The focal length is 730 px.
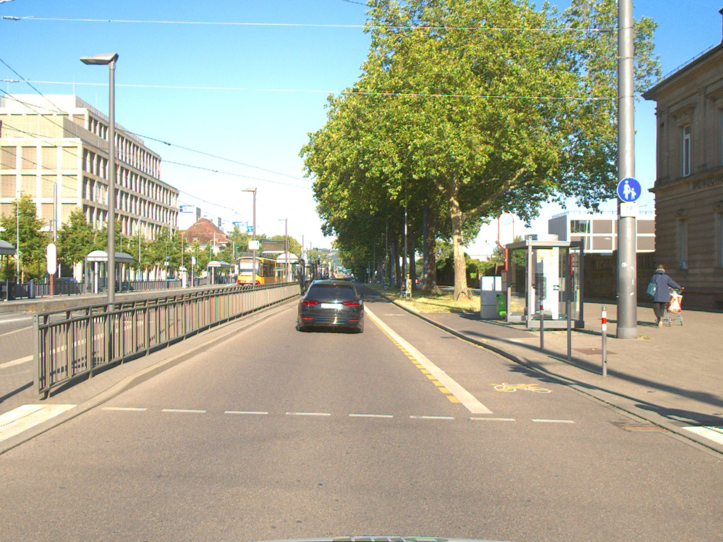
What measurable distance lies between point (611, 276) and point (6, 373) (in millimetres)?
35683

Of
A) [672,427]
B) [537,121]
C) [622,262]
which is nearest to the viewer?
[672,427]

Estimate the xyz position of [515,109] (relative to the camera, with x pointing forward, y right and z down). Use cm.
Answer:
(3363, 708, -709)

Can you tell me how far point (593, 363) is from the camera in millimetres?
13331

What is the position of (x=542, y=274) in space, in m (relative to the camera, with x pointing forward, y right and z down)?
(24.47, 6.05, 0.11)

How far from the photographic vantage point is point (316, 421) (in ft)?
25.3

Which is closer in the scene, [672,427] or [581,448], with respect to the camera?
[581,448]

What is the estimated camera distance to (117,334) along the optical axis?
435 inches

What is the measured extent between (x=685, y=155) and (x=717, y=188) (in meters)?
4.21

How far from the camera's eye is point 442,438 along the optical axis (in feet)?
22.9

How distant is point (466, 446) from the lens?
6661 mm

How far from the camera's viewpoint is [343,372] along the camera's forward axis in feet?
38.3

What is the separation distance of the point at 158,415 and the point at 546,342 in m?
11.1

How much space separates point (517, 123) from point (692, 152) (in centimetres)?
815

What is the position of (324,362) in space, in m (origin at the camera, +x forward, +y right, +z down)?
(12.93, -0.65, 1.55)

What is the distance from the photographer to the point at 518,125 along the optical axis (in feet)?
124

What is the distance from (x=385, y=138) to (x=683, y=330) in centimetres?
1825

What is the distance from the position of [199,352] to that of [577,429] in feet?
27.2

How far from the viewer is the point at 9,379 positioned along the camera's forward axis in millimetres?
10099

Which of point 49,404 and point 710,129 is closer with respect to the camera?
point 49,404

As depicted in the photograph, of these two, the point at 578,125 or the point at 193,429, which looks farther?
the point at 578,125

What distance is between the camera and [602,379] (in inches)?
457

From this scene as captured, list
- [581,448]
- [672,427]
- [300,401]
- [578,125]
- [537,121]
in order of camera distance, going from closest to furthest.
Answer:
[581,448] < [672,427] < [300,401] < [537,121] < [578,125]
